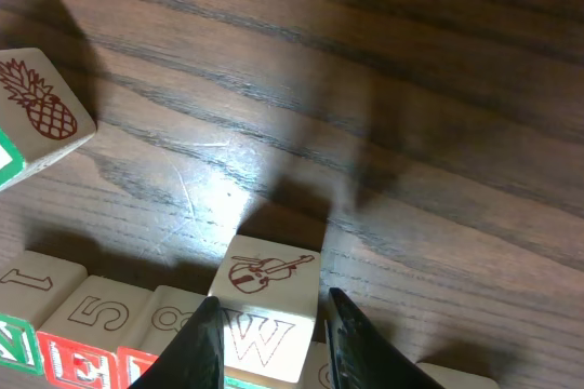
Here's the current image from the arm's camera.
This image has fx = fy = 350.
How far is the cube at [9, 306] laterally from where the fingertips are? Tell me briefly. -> Maybe 8.8cm to the left.
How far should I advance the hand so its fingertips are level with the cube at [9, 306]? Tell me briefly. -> The cube at [9, 306]: 2.0cm.
